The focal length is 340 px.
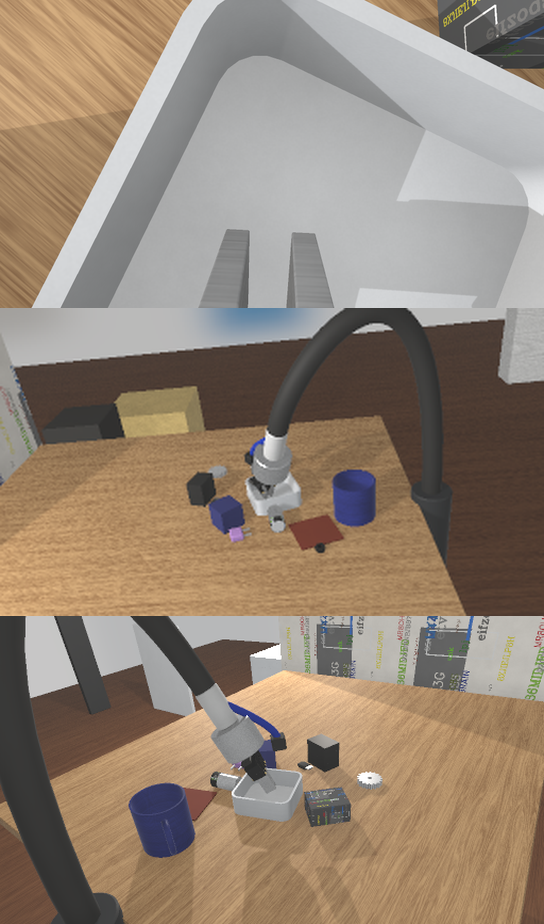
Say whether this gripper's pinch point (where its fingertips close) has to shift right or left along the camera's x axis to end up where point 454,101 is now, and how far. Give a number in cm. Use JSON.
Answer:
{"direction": "right", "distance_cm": 4.3}

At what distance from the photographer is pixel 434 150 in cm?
10.2

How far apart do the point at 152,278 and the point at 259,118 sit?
54mm

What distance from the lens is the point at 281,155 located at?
0.098 m

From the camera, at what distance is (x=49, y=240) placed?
94 mm

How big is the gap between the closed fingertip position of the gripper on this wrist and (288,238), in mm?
16

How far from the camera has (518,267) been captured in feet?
0.324

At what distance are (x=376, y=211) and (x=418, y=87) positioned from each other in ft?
0.128

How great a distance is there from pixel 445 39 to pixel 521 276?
2.90 inches

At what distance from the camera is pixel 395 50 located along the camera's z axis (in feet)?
0.225

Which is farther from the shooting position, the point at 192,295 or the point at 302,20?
the point at 192,295

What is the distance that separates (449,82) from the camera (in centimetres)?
7.1

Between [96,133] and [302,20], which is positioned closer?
[302,20]

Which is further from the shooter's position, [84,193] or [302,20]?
[84,193]

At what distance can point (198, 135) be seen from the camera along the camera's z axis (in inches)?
3.81

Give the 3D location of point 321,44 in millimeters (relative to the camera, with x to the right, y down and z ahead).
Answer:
(12, -26, 80)

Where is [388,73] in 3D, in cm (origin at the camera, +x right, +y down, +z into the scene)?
(2.7, -1.9, 7.9)

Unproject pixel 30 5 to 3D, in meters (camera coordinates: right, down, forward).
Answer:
(-0.071, -0.044, 0.098)

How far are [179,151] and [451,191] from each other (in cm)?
8.1

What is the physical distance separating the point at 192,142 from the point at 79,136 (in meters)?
0.033

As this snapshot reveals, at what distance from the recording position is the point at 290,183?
98mm

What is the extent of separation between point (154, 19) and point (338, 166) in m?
0.071

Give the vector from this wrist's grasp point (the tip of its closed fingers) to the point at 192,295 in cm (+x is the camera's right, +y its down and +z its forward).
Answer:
(-2.2, 1.1, 1.1)

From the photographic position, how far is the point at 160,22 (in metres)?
0.101
